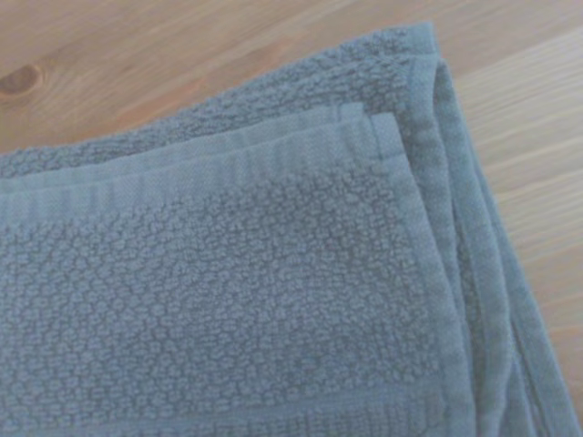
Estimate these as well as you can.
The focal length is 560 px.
**Question:** Give the depth of the point at (571, 165) relative to the camera. No need to be exact. Spell it out.
**Answer:** Eighteen centimetres

**Question:** How far is the point at (427, 284) from the point at (519, 177)? No need to be exact. Spell it out.
**Answer:** Five centimetres

**Question:** how far away is the point at (442, 355) from the camera in this shot
No need to be exact. Spell it out.
**Answer:** Seventeen centimetres

